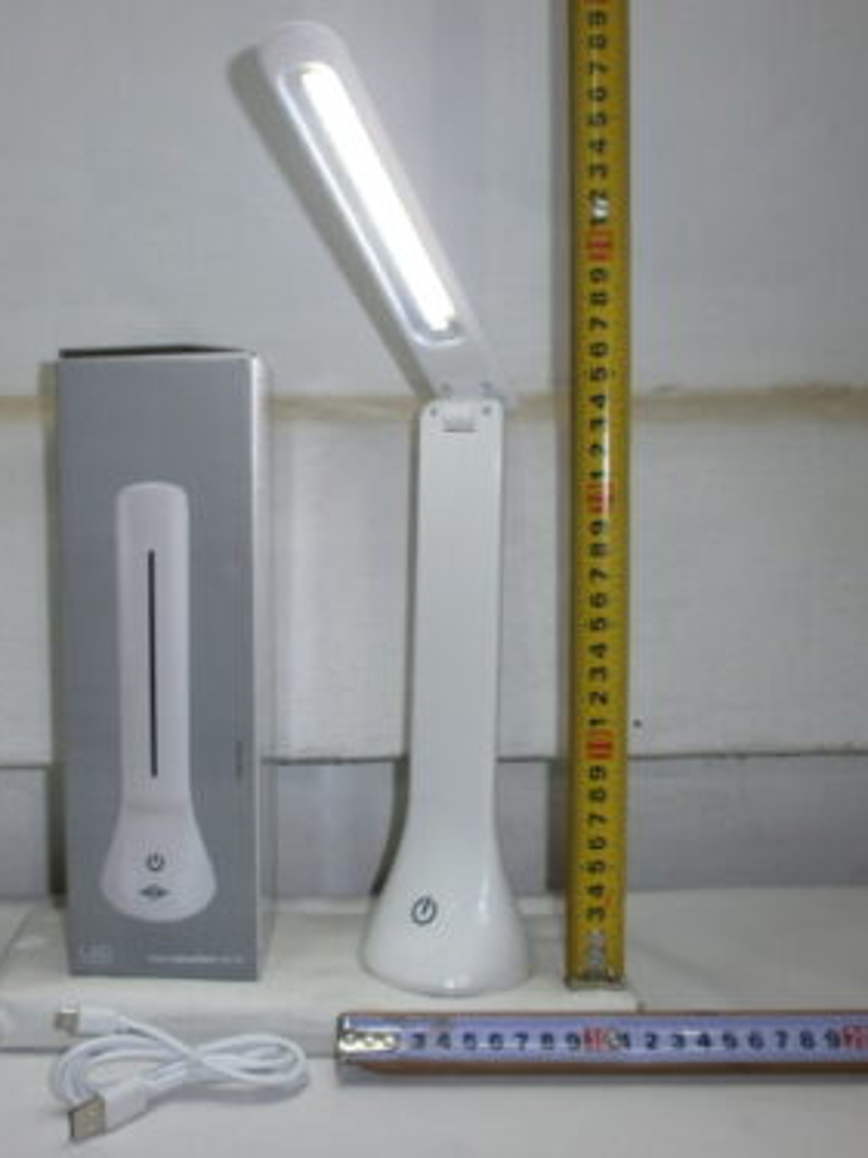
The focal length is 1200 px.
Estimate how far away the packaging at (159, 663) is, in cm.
52.4
